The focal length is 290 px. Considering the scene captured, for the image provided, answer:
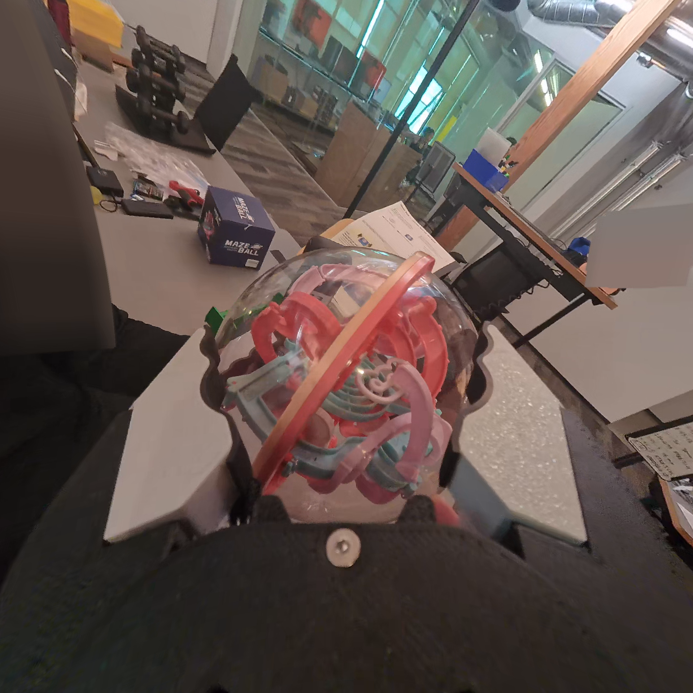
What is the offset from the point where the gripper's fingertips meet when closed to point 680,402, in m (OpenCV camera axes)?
(4.709, 0.806, 3.947)

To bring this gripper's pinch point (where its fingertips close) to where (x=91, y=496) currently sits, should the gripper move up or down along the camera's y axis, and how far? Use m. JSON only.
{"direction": "down", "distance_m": 0.046}

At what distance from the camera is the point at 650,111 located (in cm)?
278.3

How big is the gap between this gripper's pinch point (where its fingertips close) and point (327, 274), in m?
0.025

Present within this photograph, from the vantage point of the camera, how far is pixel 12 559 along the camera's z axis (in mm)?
312

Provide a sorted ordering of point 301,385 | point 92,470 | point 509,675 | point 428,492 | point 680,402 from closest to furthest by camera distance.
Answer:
point 509,675 < point 92,470 < point 301,385 < point 428,492 < point 680,402

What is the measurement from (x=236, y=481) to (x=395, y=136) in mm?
2390

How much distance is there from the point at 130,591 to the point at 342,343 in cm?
8.1

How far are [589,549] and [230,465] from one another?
7.4cm

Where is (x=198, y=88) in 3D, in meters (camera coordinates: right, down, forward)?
(-1.917, -3.341, 3.771)

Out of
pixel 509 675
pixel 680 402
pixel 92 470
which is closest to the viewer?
pixel 509 675

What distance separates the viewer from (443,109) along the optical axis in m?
3.858

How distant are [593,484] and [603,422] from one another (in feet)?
18.002

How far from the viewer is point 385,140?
348.0 centimetres

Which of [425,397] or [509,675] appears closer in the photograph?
[509,675]

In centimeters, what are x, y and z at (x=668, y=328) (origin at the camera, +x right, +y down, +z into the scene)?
(385.4, -21.0, 348.2)

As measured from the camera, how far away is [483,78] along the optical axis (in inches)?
139.83

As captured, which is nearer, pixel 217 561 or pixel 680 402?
pixel 217 561

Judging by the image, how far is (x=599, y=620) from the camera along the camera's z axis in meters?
0.045

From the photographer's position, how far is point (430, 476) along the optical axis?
0.434 feet

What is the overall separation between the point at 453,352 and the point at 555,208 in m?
4.575

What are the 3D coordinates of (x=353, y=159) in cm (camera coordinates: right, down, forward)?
(9.0, -226.9, 353.3)

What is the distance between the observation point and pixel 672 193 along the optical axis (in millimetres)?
3217

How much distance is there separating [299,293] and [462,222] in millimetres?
3133

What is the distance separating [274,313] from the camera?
133 millimetres

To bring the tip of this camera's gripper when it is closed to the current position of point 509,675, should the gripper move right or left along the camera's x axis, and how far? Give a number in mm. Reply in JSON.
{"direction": "right", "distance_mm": 20}

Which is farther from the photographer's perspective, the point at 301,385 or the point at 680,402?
the point at 680,402
